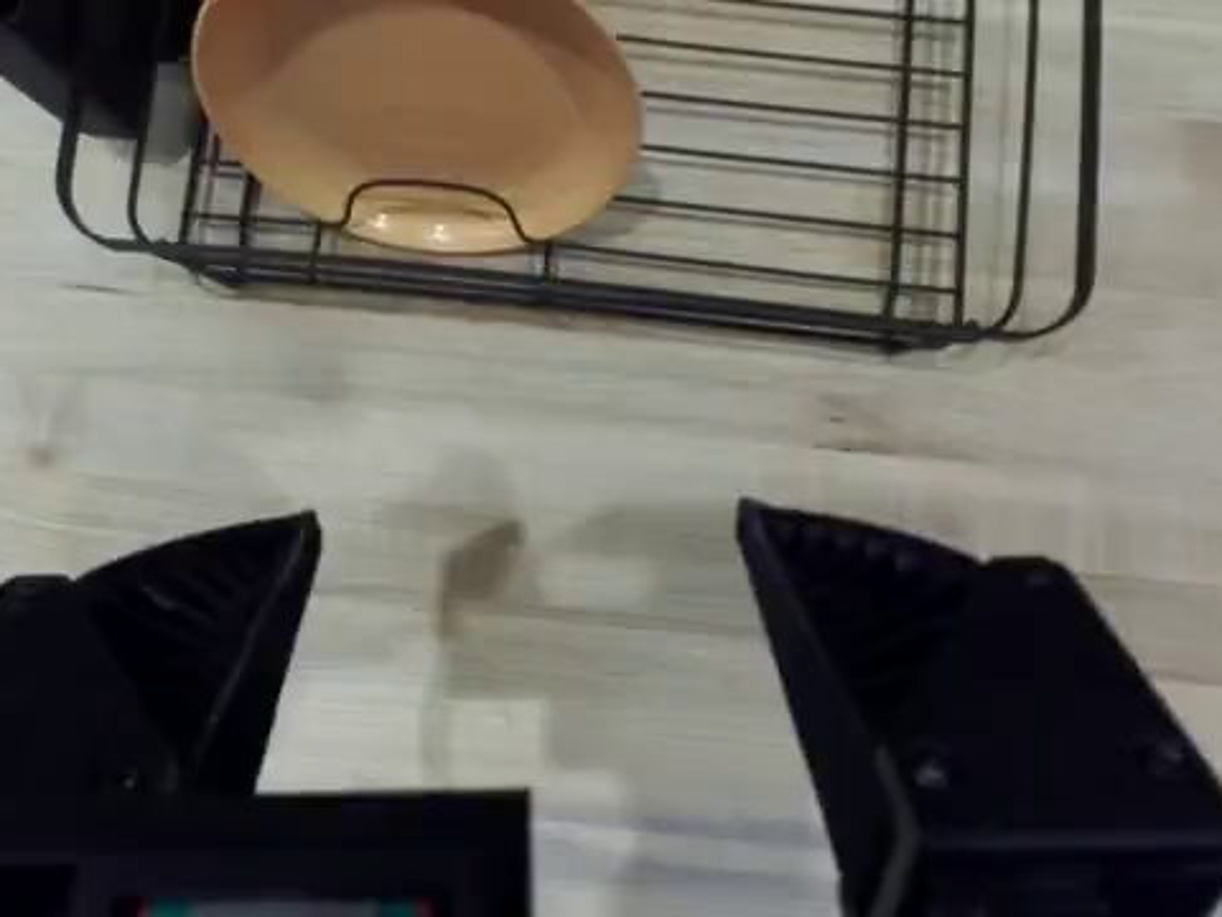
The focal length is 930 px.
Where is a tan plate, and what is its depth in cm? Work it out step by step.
Position in the image: (370, 98)
Endpoints: (215, 126), (637, 126)
Size in the image = 637 - 215 = 422 px
Actual size ~ 17.5 cm
Distance = focal length * actual size / size in the image = 930 * 17.5 / 422 = 38.6 cm
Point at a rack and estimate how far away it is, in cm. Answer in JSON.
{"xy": [823, 215], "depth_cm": 46.2}
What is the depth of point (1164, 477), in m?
0.443
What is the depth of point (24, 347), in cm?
45.8
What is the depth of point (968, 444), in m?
0.446
